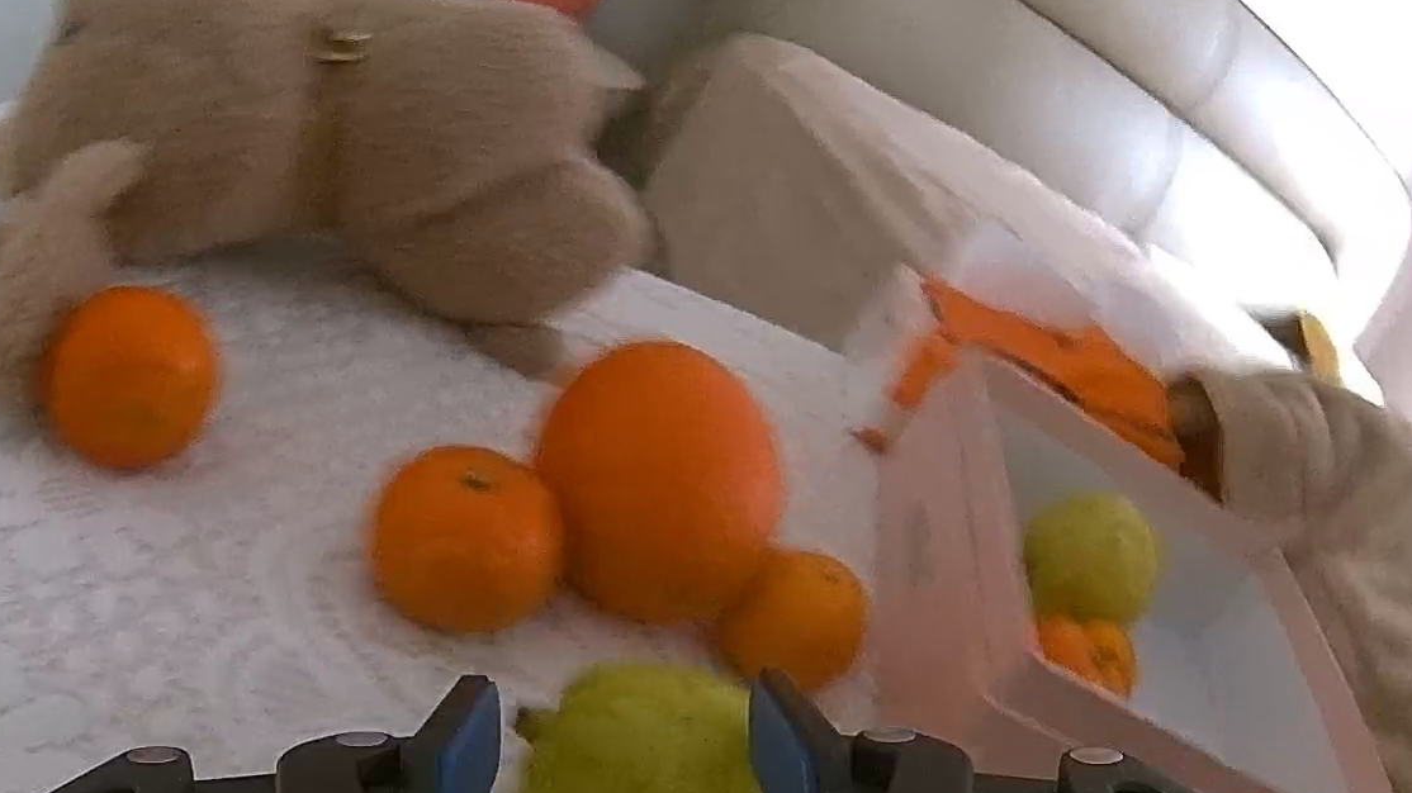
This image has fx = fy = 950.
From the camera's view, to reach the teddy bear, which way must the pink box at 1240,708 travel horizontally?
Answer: left
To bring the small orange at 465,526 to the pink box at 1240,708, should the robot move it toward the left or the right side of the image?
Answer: right
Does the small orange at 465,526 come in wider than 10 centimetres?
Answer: no
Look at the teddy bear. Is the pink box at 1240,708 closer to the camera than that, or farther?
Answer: farther
